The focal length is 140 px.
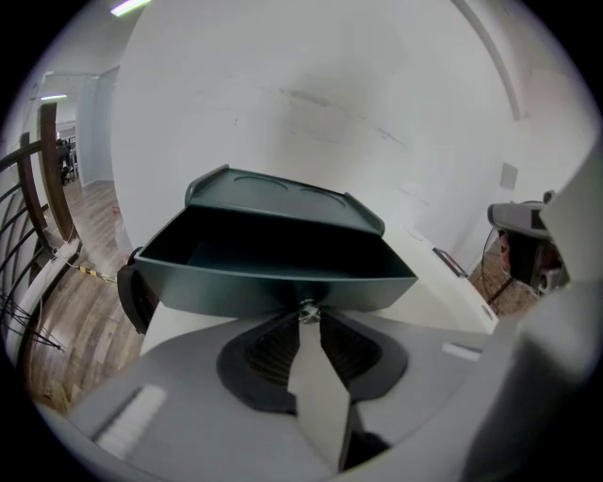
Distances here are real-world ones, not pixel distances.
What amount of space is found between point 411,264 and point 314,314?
0.32 metres

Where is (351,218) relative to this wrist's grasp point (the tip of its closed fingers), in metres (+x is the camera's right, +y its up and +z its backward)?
(0.058, 0.083, -0.077)

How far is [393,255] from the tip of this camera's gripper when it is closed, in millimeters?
120

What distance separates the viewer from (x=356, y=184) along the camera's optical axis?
45.5 centimetres

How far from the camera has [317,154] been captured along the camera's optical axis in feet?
1.25

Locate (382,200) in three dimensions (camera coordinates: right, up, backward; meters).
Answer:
(0.308, 0.154, -0.506)

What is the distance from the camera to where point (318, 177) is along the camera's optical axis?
16.70 inches

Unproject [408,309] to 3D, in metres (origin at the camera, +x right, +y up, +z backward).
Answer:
(0.168, -0.111, -0.183)

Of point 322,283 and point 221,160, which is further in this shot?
point 221,160

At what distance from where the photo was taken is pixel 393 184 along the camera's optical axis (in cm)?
46.8

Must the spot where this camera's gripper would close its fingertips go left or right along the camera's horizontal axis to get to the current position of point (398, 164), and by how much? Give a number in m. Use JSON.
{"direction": "right", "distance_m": 0.335}

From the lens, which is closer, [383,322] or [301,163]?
[383,322]

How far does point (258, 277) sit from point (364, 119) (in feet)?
1.64

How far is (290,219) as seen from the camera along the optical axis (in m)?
0.15

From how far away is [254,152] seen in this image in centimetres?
35.2

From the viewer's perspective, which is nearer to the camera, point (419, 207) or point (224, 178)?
point (224, 178)

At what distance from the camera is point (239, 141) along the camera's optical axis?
325 mm

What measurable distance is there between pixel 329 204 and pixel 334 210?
19mm

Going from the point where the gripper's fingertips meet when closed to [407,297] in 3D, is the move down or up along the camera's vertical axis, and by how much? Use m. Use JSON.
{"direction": "down", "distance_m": 0.046}

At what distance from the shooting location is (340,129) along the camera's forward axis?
13.54 inches

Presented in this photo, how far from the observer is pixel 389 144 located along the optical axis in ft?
1.24

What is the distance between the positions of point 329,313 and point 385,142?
53.2cm

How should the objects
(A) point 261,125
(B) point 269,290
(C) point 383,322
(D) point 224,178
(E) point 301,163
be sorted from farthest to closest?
1. (E) point 301,163
2. (A) point 261,125
3. (D) point 224,178
4. (B) point 269,290
5. (C) point 383,322

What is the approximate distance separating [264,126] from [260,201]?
316mm

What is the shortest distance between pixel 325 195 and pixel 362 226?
0.336 feet

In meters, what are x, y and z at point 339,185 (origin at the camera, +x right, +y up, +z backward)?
(0.121, 0.182, -0.449)

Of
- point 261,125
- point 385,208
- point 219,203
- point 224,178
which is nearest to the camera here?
point 219,203
